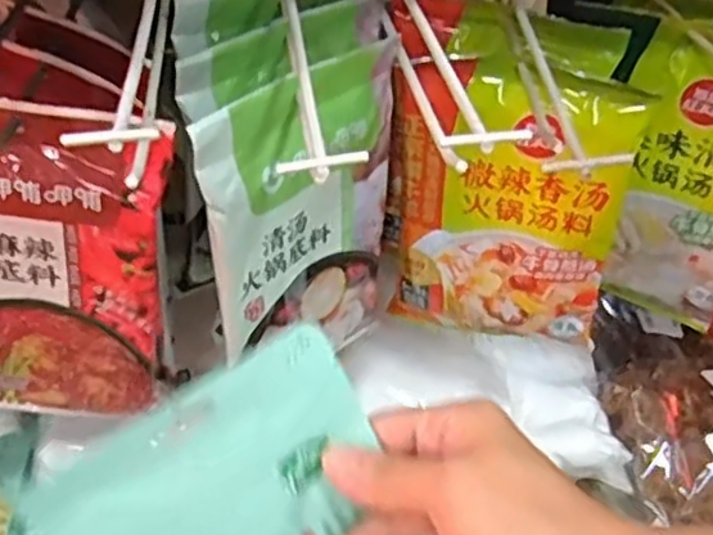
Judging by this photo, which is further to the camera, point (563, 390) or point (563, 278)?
point (563, 390)

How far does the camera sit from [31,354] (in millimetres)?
527

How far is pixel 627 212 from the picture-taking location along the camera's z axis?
2.040 ft

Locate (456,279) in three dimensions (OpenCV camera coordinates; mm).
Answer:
(72, 9, 600)

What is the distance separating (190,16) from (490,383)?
374 millimetres

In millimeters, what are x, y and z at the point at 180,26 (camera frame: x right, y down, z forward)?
(-112, -153, 524)

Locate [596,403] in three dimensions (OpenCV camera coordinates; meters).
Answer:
(0.198, 0.112, 0.700)

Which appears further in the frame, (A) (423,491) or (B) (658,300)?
(B) (658,300)

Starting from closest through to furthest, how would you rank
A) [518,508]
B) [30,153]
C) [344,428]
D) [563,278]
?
[518,508], [344,428], [30,153], [563,278]

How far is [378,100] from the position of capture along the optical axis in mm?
511

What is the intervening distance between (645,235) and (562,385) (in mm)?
155

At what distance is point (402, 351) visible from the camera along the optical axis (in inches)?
26.85

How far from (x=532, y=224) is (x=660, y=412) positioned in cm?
21.8

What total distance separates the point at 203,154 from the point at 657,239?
36.3 cm

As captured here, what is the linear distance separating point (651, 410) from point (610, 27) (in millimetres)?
302

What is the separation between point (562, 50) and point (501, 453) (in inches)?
13.26

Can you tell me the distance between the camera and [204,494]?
334 millimetres

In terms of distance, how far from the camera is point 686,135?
0.57m

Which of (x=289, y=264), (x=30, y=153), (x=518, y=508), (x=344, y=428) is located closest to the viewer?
(x=518, y=508)

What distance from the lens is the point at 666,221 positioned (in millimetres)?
613

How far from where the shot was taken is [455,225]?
1.875 ft

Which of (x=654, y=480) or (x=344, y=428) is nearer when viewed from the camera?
(x=344, y=428)

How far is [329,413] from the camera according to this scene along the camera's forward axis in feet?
1.16
